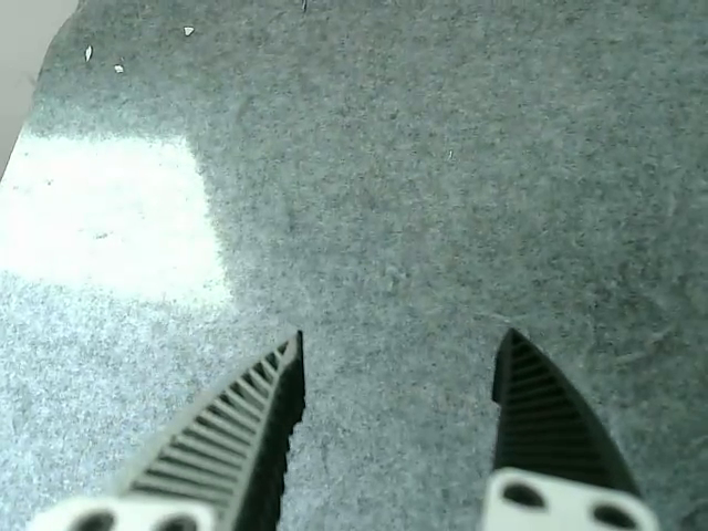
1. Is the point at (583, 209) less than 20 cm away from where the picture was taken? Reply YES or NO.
NO.
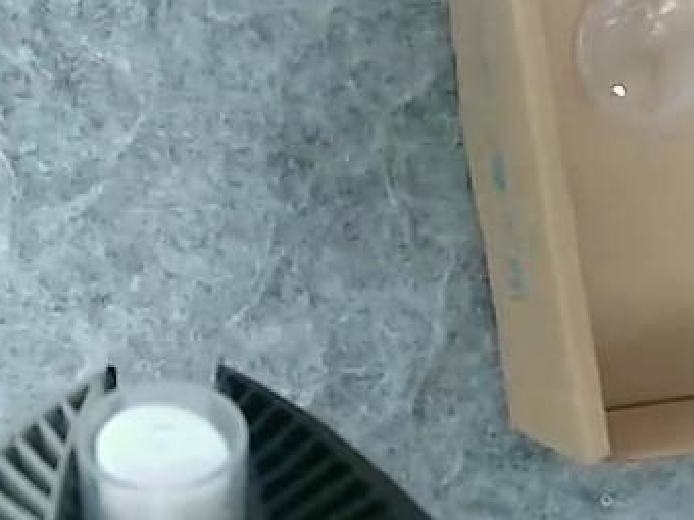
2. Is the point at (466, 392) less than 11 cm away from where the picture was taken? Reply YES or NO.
NO.
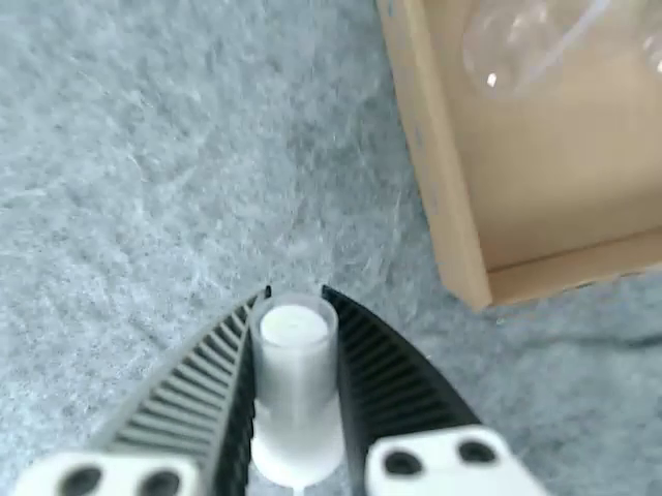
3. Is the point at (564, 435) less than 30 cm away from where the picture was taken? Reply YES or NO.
YES.
